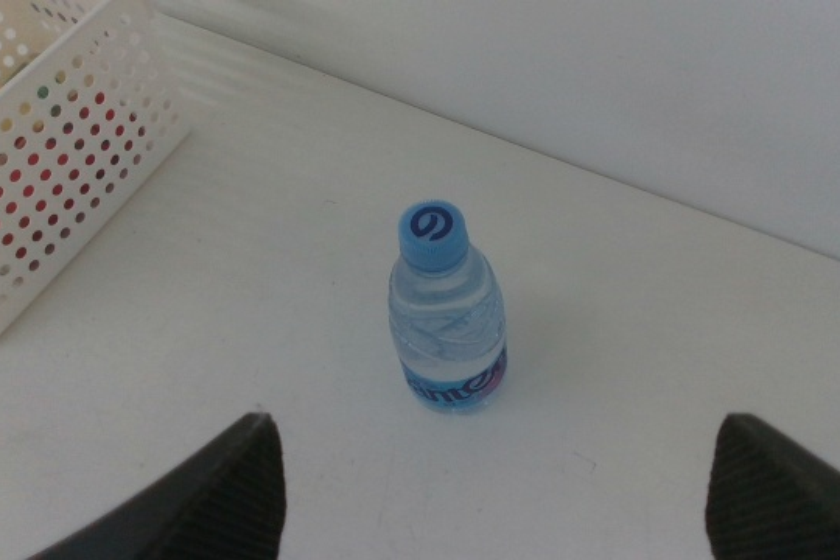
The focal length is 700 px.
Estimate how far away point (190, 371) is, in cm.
46.5
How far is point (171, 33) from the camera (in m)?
0.66
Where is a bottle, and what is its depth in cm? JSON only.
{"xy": [445, 311], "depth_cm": 34.3}
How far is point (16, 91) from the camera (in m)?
0.42
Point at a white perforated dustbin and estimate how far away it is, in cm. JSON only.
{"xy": [53, 156], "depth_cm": 46.6}
